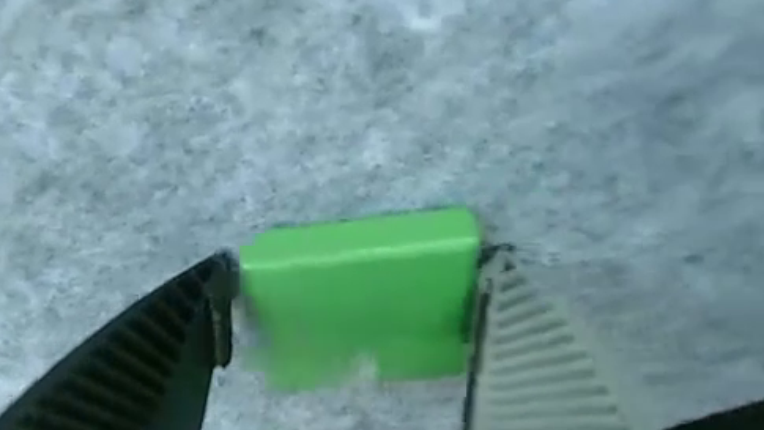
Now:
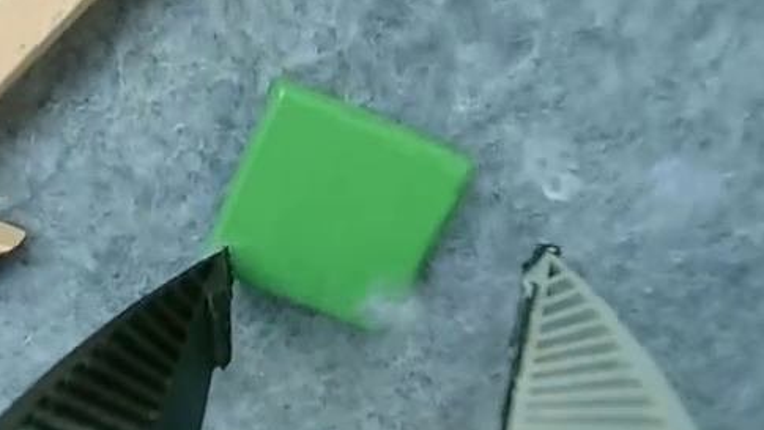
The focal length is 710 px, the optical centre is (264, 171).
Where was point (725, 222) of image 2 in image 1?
[670, 45]
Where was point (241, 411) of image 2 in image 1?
[59, 275]
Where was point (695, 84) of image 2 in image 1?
out of view
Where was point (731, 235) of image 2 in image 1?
[677, 61]
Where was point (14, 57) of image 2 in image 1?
out of view
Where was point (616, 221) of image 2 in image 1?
[518, 47]
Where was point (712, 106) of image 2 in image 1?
out of view
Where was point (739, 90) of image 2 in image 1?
out of view
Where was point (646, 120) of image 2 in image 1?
out of view
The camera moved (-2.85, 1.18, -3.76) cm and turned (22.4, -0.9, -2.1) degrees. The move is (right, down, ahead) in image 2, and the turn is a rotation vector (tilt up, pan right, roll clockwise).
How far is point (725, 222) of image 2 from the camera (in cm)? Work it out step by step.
Match in image 1: (670, 45)
Lens distortion: small
Corrected for the turn = (670, 45) rotated by (-22.4, 0.9, 2.1) degrees = (689, 342)
Disparity in y = 342 - 222 = 120 px
Pixels from centre = 342 - 171 = 171 px
Depth = (focal length · move down - pixels from centre · move ahead) / disparity = (710 · 1.18 - 171 · (-3.76)) / 120 = (837.8 - (-642.96)) / 120 = 1480.76 / 120 = 12.3 cm
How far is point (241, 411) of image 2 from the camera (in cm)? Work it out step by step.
Match in image 1: (59, 275)
Lens distortion: small
Corrected for the turn = (59, 275) rotated by (-22.4, 0.9, 2.1) degrees = (32, 582)
Disparity in x = 32 - 241 = -209 px
Pixels from centre = 32 - 264 = -232 px
Depth = (focal length · move right - pixels from centre · move ahead) / disparity = (710 · (-2.85) - (-232) · (-3.76)) / (-209) = (-2023.5 - 872.32) / (-209) = -2895.82 / (-209) = 13.9 cm
